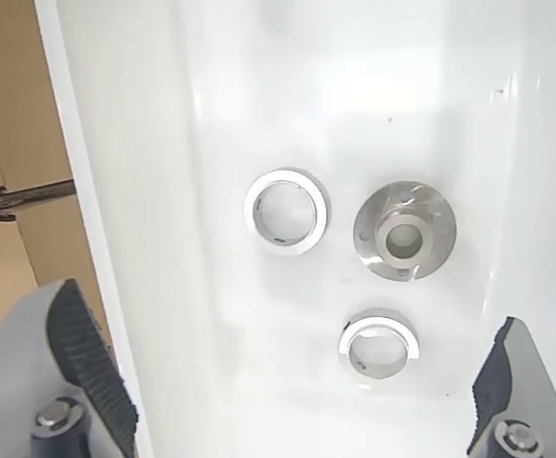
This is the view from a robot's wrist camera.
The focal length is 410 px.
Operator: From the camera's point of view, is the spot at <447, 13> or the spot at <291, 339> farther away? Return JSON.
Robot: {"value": "spot at <291, 339>"}
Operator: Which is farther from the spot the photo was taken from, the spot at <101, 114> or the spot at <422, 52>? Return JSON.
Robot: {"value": "spot at <101, 114>"}
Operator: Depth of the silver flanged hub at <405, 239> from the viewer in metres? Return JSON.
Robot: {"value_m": 0.219}
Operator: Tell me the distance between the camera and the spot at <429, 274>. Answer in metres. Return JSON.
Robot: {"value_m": 0.228}
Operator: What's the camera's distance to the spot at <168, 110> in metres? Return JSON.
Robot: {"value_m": 0.256}
